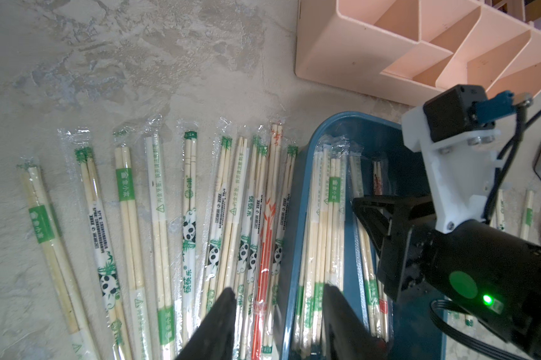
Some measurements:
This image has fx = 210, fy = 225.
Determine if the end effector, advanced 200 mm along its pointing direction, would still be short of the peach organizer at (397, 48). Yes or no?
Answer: No.
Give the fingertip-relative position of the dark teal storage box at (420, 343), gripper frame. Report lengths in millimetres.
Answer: 143 mm to the right, 153 mm down and 60 mm forward to reach the dark teal storage box.
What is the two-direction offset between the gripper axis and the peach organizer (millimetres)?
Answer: Shift 101 mm to the right and 100 mm up.
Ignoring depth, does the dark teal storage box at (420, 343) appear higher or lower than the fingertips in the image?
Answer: The dark teal storage box at (420, 343) is lower in the image.
